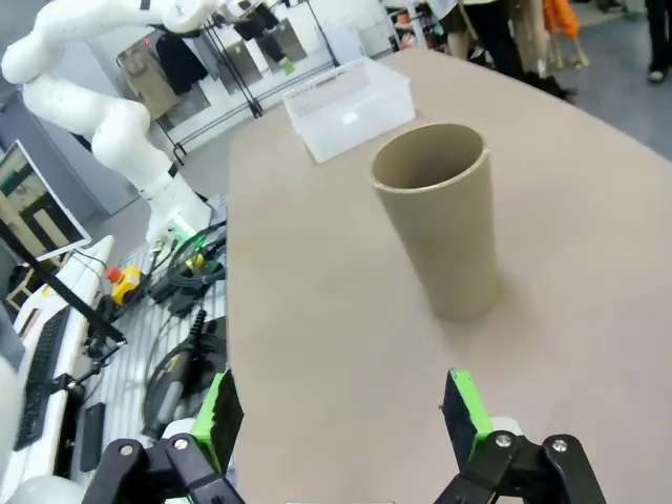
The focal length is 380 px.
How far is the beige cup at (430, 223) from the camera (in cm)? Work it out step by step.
Physical size ≈ 7.3 cm
Endpoints: (394, 226), (493, 218)
Apparent size = sqrt((493 - 394)^2 + (226 - 218)^2) = 99 px
Distance from the camera = focal length * physical size / apparent size = 380 * 7.3 / 99 = 28.0 cm
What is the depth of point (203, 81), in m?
3.489
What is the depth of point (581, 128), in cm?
44.2
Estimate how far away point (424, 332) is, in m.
0.342
